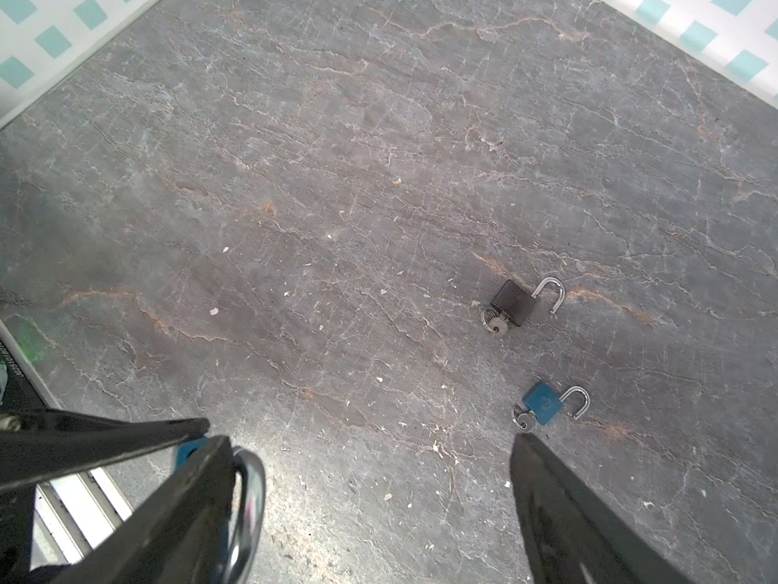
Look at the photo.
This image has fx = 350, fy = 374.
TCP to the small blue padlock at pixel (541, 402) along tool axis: 15.5 centimeters.
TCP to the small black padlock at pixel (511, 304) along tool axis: 20.7 centimeters.
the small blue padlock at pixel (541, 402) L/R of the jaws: Right.
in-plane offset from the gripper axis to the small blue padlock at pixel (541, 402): 14.9 centimeters right; 15.0 centimeters down.
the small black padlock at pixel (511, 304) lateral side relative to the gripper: Right.
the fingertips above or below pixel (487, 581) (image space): Above.
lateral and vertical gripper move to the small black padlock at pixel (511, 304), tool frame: 13.1 centimeters right; 8.9 centimeters down.
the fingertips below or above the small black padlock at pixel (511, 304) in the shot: Below.
